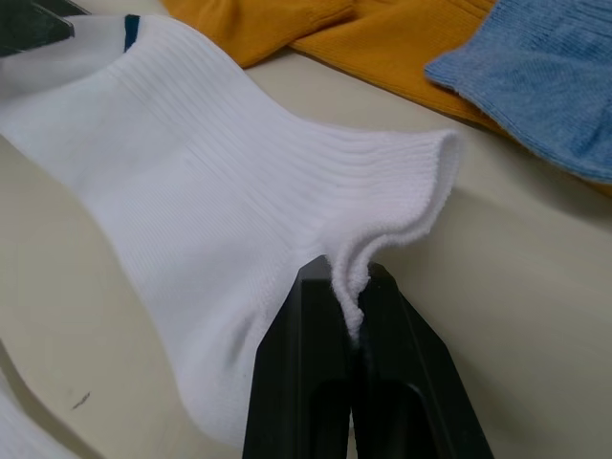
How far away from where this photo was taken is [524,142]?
3.82 inches

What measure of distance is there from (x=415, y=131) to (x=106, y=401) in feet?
0.424

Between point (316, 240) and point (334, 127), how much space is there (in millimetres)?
41

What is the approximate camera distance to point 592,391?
87 millimetres

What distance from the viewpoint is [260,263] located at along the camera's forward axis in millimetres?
109

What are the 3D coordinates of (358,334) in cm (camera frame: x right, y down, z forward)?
(0.9, 2.0, 6.9)

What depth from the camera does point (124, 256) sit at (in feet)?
0.410

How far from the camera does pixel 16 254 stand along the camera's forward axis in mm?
138

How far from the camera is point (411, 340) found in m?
0.064

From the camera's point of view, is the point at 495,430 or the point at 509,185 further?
the point at 509,185

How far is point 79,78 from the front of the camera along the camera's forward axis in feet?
0.501

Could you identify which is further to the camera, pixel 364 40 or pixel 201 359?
pixel 364 40

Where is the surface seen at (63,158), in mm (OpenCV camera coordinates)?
(-95, -27, 144)

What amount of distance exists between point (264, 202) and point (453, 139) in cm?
5.9

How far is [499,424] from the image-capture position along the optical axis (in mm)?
87

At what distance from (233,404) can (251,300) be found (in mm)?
26

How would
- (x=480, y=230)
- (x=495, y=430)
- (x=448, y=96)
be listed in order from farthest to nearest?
1. (x=448, y=96)
2. (x=480, y=230)
3. (x=495, y=430)

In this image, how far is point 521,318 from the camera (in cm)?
9.7

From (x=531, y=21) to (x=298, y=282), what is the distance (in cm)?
11.7

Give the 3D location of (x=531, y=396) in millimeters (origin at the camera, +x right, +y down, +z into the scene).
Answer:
(54, 41, 89)

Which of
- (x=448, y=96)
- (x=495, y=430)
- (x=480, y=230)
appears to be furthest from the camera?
(x=448, y=96)

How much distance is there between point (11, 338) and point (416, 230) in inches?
5.25

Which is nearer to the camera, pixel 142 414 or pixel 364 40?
pixel 142 414
